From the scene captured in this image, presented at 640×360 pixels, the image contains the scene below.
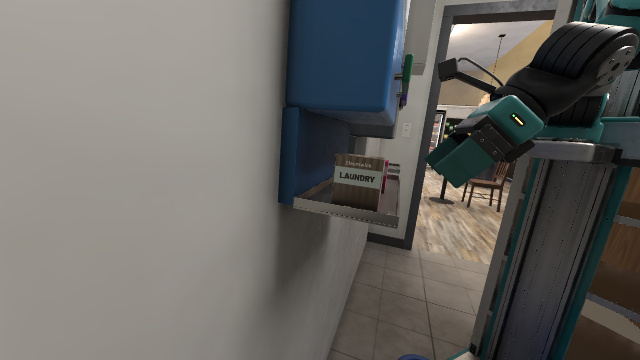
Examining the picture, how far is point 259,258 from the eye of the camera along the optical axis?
37.4cm

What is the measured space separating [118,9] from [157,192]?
0.129 m

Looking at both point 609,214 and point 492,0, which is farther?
point 492,0

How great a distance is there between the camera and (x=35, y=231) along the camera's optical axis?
5.15 inches

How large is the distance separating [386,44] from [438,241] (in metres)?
2.709

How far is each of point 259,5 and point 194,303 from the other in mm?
354

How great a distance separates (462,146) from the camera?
0.275 m

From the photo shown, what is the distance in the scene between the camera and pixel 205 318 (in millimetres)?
274

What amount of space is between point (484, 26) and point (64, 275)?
7.236 metres

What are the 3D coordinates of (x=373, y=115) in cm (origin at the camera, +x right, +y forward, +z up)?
(8.8, 38.2, 10.6)

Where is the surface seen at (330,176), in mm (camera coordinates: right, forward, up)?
(27, 595, 9)

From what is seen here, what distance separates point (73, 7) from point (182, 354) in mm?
306

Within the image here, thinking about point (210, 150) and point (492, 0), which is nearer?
point (210, 150)

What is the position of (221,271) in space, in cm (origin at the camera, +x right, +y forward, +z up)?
(-12.2, 28.9, -11.3)

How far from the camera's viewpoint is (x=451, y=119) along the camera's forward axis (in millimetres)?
8390

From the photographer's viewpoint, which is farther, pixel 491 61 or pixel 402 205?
pixel 491 61

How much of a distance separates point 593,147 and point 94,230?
93.1cm

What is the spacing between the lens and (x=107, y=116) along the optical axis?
0.155 meters

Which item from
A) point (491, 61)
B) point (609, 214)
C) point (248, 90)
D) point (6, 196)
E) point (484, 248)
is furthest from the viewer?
point (491, 61)

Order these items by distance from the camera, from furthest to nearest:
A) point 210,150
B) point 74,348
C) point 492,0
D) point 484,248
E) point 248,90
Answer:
point 484,248 > point 492,0 > point 248,90 > point 210,150 > point 74,348

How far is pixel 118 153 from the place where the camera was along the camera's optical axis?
164 millimetres

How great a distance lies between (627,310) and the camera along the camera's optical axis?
671 mm

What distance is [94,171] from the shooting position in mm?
153
